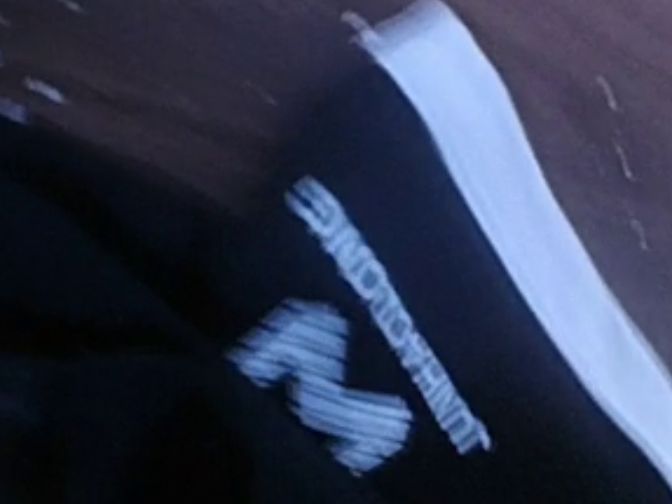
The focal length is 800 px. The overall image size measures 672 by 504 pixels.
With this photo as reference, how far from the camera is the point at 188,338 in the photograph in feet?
0.40

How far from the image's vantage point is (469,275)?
139 millimetres

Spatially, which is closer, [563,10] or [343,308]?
[343,308]

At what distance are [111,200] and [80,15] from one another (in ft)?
0.12

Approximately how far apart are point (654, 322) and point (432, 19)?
7.9 cm

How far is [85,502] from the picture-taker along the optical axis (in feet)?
0.39

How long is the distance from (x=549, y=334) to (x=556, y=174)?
0.108 ft

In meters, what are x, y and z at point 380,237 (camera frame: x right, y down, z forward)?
(0.007, -0.002, 0.132)

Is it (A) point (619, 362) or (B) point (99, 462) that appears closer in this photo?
(B) point (99, 462)

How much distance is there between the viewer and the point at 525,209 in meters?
0.14

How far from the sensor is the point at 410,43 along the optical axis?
144 millimetres

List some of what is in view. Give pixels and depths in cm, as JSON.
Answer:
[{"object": "black cloth", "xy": [499, 392], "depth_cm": 14.2}]

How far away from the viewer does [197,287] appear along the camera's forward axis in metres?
0.12

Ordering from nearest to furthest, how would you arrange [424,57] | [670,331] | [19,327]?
[19,327] < [424,57] < [670,331]

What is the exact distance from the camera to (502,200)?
5.61 inches

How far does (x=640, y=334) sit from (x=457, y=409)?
0.05 m

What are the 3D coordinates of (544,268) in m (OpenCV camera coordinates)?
(0.039, 0.003, 0.146)

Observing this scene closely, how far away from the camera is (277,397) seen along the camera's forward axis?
0.418ft
